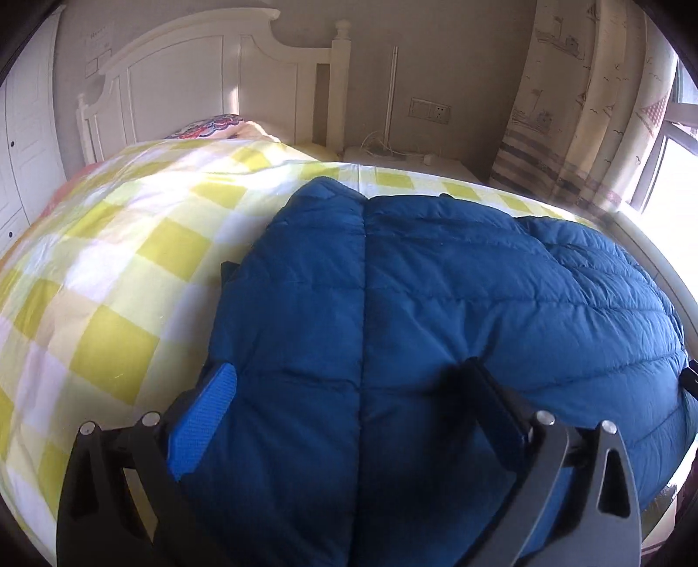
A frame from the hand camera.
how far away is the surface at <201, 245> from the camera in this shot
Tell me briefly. Around 22.5 cm.
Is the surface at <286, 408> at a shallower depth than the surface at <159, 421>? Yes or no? no
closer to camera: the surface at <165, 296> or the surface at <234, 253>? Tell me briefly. The surface at <165, 296>, I think.
